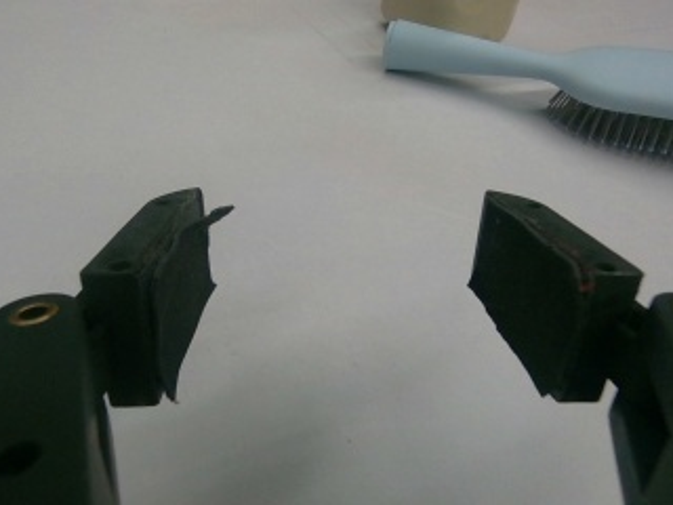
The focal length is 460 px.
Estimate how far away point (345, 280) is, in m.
0.17
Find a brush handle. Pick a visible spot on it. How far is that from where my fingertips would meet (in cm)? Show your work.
Where the fingertips would meet: pixel (340, 233), depth ≈ 10.8 cm
Brush handle: pixel (423, 47), depth ≈ 28.4 cm
Ahead = object depth − fingertip depth = 28.4 − 10.8 = 17.6 cm
Right of the fingertips ≈ 6.0 cm
Down from the fingertips ≈ -12.4 cm
Total distance = √(ahead² + right² + down²) = √(17.6² + 6.0² + (-12.4)²) = 22.3 cm
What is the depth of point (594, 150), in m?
0.26
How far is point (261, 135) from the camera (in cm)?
23.8
